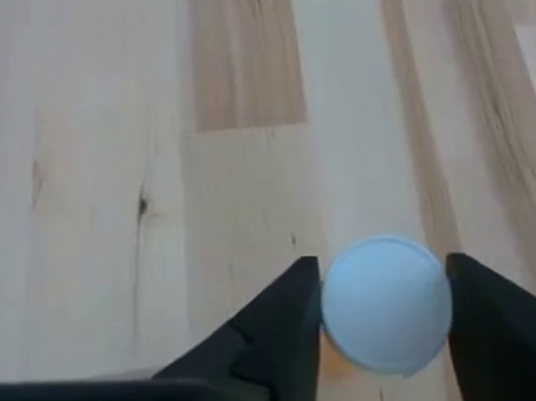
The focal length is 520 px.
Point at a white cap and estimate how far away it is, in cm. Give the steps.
Location: (387, 299)
Edge pixels: (386, 236), (386, 373)
Apparent size = 373 - 236 = 137 px
True size ≈ 2.5 cm
Depth = focal length · true size / apparent size = 520 · 2.5 / 137 = 9.5 cm
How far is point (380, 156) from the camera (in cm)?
17.7
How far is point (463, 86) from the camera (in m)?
0.19
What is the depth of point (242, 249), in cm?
16.0
